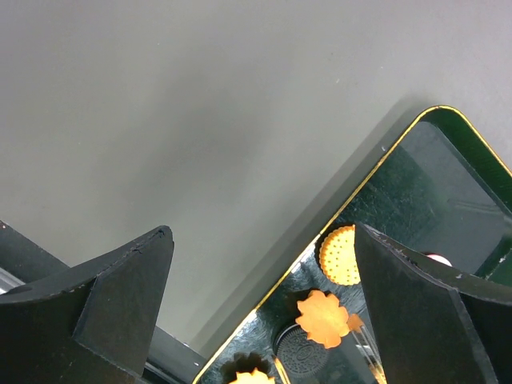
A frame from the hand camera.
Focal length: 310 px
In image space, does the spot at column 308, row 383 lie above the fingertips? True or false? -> false
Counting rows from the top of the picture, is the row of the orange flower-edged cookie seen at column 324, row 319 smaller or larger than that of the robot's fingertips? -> larger
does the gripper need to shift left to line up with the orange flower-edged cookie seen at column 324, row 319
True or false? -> false
